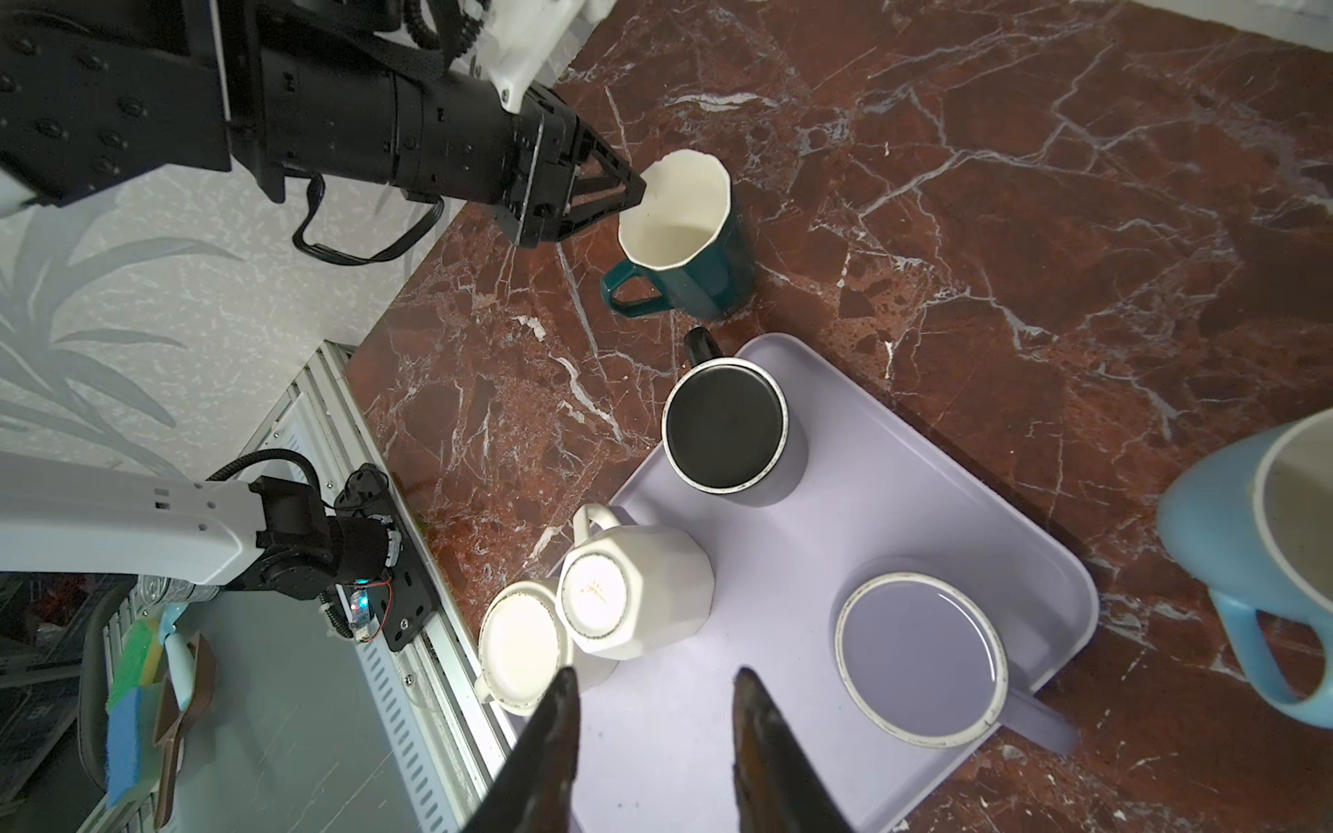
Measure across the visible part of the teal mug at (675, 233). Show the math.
True size ≈ 8.9 cm
Edge pixels: (618, 231), (743, 236)
Size in the image = sqrt((743 - 618)^2 + (236 - 231)^2) = 125 px
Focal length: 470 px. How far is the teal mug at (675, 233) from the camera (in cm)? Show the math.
Depth = focal length * true size / size in the image = 470 * 8.9 / 125 = 33.5 cm
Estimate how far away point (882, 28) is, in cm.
40.8
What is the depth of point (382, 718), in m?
0.467
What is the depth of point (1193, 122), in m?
0.302
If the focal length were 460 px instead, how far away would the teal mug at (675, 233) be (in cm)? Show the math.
Depth = focal length * true size / size in the image = 460 * 8.9 / 125 = 32.8 cm
